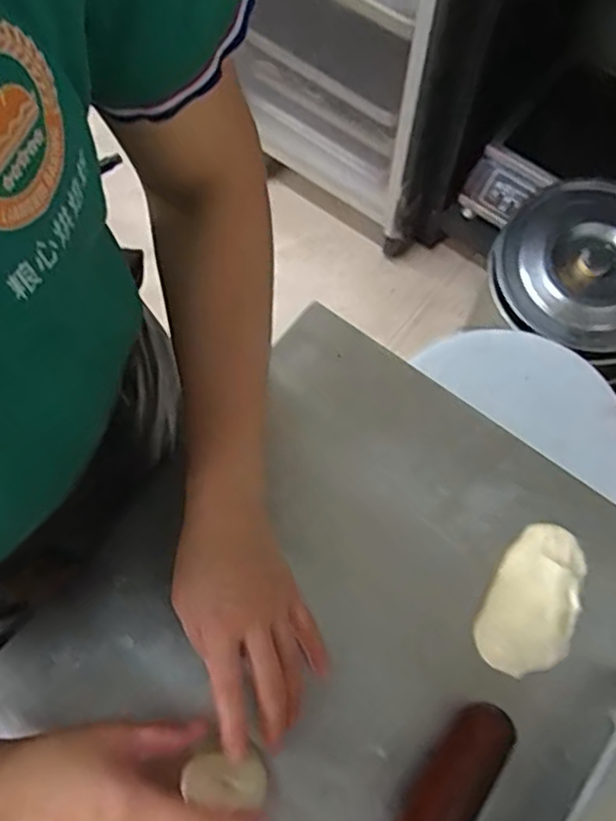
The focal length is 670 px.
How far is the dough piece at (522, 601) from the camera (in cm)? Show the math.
Edges: (566, 529), (503, 674)
Actual size ≈ 11.7 cm
Size in the image = sqrt((566 - 503)^2 + (674 - 529)^2) = 158 px
Distance from the camera = focal length * actual size / size in the image = 670 * 11.7 / 158 = 49.6 cm
